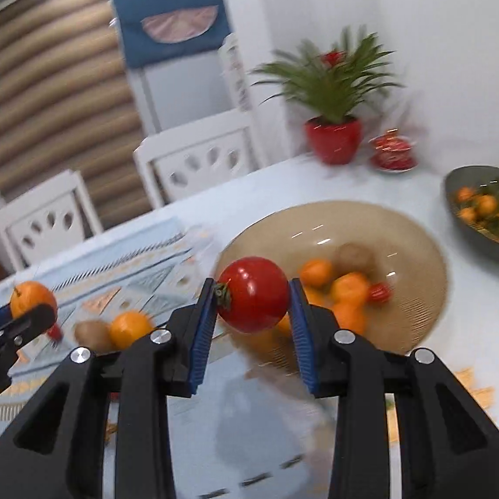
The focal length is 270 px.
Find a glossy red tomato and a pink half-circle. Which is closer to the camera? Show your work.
Glossy red tomato: at (253, 294), depth ≈ 11.7 cm
Pink half-circle: at (174, 20), depth ≈ 89.5 cm
Depths: 11.7 < 89.5
Closer: glossy red tomato
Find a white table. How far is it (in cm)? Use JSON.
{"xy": [469, 303], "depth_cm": 25.0}
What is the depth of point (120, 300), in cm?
37.6
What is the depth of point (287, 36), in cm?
62.4
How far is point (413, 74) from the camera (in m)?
0.47
